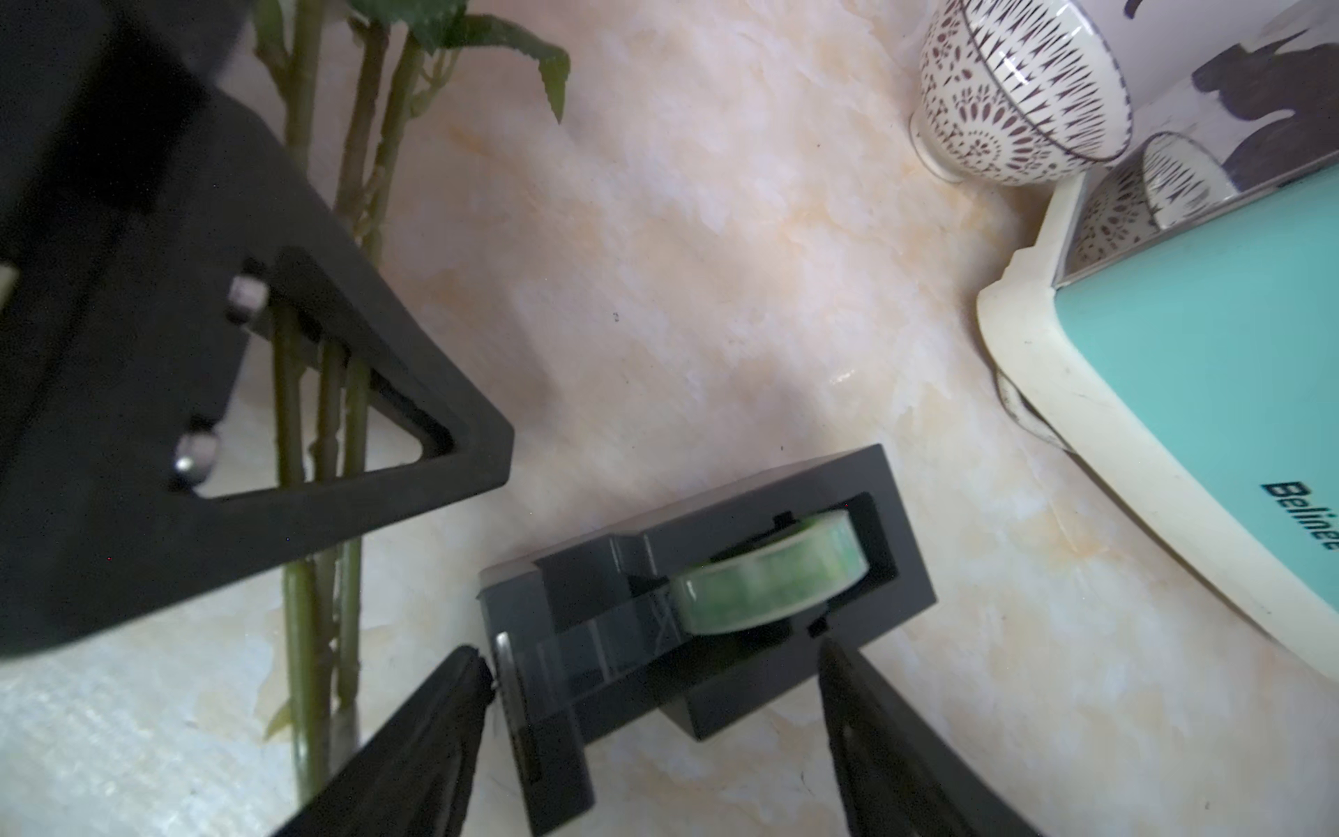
The Euclidean distance from the white bowl @ (1053, 68) to the tape roll @ (755, 588) measures 33.5 centimetres.
Along its longest axis, the tape roll @ (755, 588) measures 4.6 centimetres.
Checking the tape roll @ (755, 588) against the white bowl @ (1053, 68), the farther from the camera turns out to be the white bowl.
